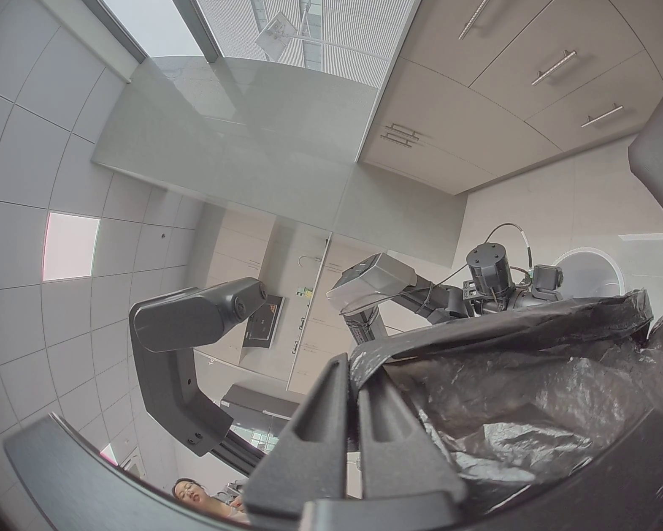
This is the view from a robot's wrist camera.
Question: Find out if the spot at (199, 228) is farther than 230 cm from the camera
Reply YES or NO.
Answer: YES

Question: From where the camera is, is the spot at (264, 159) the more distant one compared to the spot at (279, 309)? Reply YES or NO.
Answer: NO

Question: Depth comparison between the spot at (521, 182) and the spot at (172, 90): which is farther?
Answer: the spot at (172, 90)

